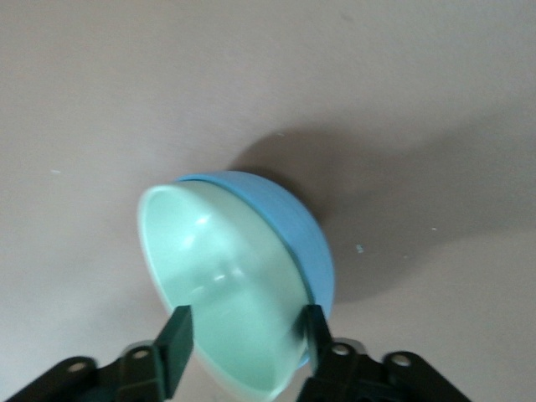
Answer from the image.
What do the fingertips have to move, sideways, up/down and forward/back, to reach the blue bowl @ [311, 245]?
Answer:
3.3 cm right, 3.6 cm up and 0.9 cm forward to get there.
hmm, the green bowl @ [225, 285]... left of my hand or right?
Answer:
Pretty sure it's left.
Robot self-check: advance 7 cm in gripper direction; still short of the green bowl @ [225, 285]? (yes/no)
Answer:
no
